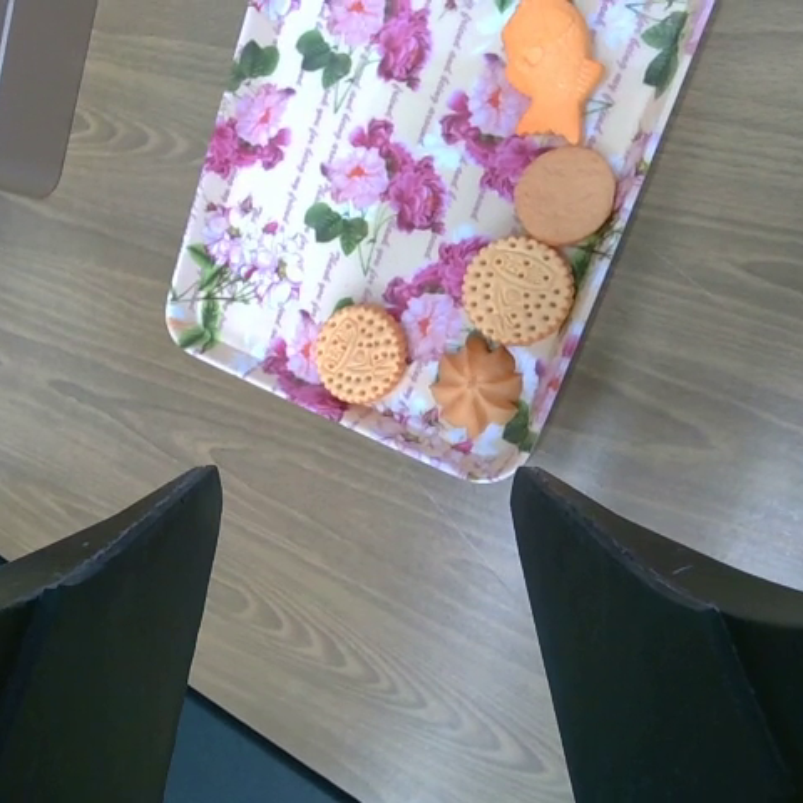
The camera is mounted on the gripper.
Query: By how much, and which way, is the flowered tray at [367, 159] off to the side of the gripper?
Result: right 0.2 cm
Query: The orange dotted cookie at [519, 283] right of the gripper? Return a boolean.
Result: true
